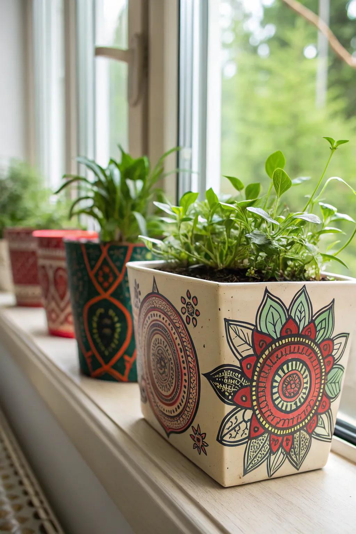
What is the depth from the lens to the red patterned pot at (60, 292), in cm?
88.8
